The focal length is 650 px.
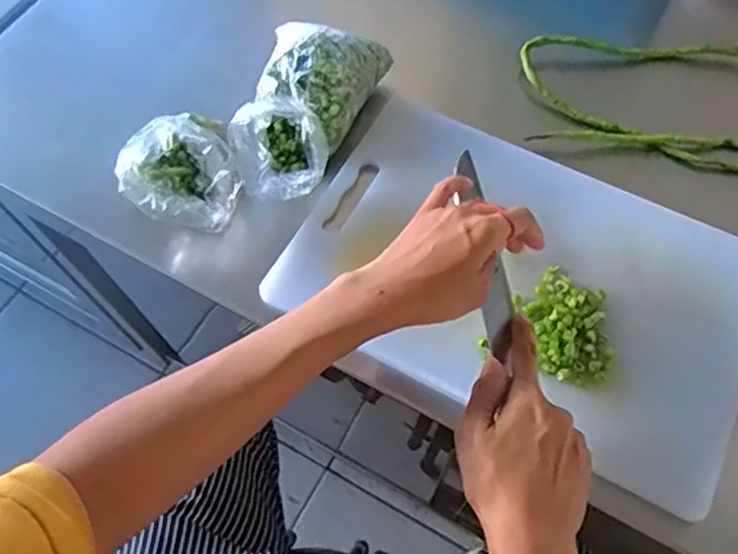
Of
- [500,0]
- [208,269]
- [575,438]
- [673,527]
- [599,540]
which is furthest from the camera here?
[599,540]

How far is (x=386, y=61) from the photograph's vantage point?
1.903 ft

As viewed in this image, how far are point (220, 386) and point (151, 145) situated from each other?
0.719 feet

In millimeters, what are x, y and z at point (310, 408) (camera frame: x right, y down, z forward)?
(-116, 259, 1287)

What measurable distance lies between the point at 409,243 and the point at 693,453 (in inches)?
9.46

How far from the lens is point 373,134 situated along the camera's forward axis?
0.576 m

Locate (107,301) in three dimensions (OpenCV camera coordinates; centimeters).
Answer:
(-60.3, 5.7, 150.6)

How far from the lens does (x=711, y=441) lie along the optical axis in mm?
438

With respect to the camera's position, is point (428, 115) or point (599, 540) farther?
point (599, 540)

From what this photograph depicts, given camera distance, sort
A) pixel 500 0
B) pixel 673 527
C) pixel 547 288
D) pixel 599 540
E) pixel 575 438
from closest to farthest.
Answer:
pixel 575 438 → pixel 673 527 → pixel 547 288 → pixel 500 0 → pixel 599 540

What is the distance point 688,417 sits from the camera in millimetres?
443

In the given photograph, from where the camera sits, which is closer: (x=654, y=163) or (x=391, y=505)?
(x=654, y=163)

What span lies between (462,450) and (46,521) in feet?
0.726

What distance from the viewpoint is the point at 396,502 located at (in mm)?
1210

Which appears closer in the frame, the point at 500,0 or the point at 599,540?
the point at 500,0

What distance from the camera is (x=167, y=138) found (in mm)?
492

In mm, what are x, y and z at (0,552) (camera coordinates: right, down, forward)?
(-159, 119, 283)

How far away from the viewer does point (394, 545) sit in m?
1.188

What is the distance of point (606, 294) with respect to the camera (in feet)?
1.624

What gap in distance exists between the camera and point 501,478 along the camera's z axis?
1.206ft

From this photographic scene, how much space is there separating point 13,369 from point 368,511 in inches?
35.81

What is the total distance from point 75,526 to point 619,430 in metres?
0.340

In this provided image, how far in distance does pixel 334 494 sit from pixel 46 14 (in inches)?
36.61
